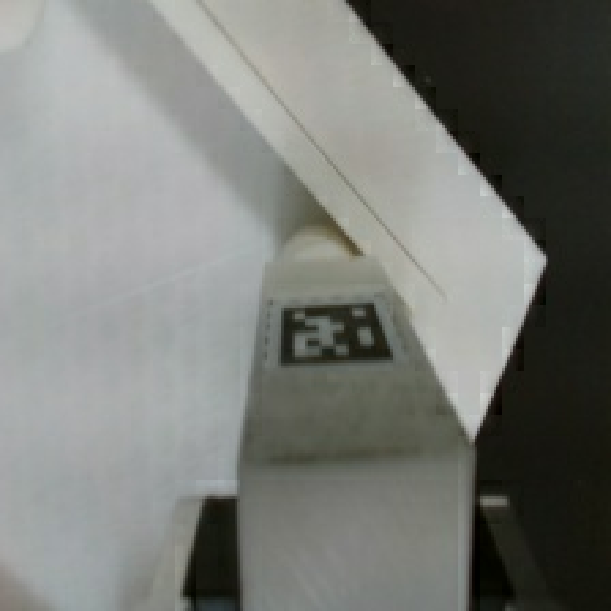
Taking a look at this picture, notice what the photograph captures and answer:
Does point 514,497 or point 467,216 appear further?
point 514,497

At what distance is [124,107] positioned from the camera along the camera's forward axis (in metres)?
0.136

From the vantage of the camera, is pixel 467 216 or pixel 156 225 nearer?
pixel 467 216

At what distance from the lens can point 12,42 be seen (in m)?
0.126

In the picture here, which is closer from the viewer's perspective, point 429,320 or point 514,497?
point 429,320

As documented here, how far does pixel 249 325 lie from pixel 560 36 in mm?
115

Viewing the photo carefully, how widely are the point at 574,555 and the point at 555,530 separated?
1.0cm

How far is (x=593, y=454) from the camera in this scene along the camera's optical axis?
158 mm

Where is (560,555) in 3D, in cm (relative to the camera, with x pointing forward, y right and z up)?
(16.3, 9.5, -5.4)

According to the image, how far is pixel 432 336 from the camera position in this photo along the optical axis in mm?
123

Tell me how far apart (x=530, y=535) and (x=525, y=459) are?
0.059ft

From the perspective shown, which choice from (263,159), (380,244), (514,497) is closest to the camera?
(380,244)

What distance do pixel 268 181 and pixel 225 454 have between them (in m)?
0.056

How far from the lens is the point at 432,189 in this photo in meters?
0.118

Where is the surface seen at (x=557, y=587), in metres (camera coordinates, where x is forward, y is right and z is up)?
(0.165, 0.095, -0.062)

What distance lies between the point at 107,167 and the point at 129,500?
0.215 feet

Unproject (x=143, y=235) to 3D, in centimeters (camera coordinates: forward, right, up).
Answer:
(14.2, -5.5, 1.2)

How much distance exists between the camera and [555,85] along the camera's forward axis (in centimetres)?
14.1

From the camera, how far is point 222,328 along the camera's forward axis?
14.7cm

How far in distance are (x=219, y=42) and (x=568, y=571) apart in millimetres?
164

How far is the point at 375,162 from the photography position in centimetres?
11.7

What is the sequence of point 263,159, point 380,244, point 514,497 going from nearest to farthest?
point 380,244 → point 263,159 → point 514,497

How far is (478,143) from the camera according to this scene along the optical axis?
14.3 cm
